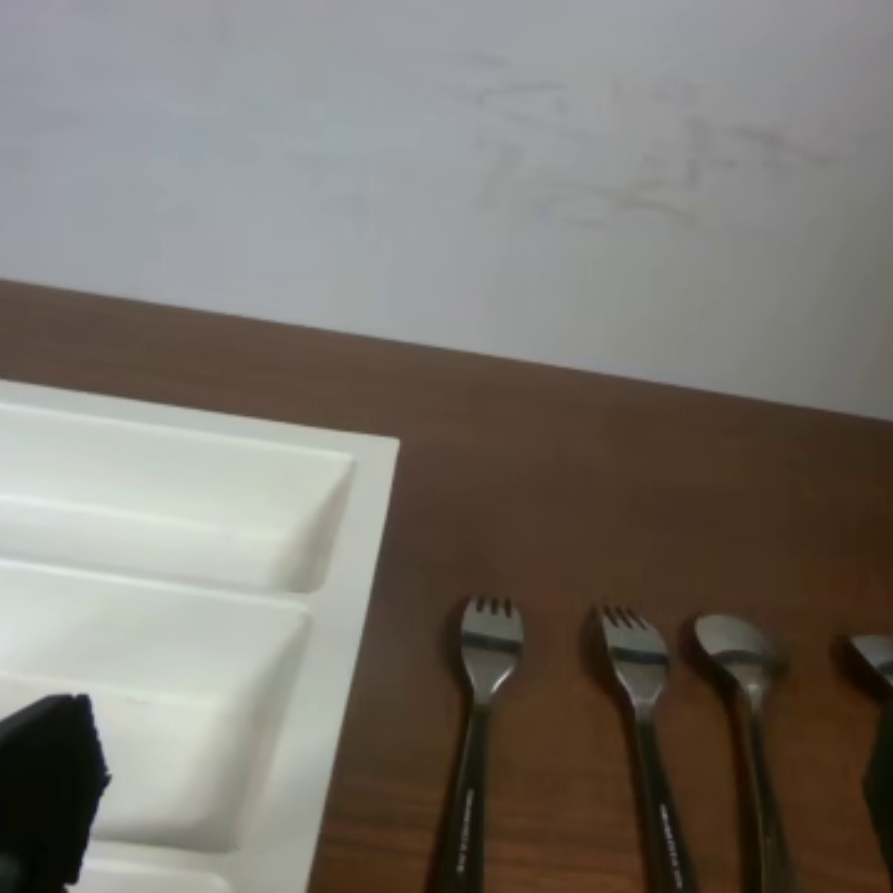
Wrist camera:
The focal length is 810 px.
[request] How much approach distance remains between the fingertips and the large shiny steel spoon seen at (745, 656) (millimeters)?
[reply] 221 millimeters.
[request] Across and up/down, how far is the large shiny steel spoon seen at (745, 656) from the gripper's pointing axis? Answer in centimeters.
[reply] The gripper should go 12 centimeters to the right and 17 centimeters down.
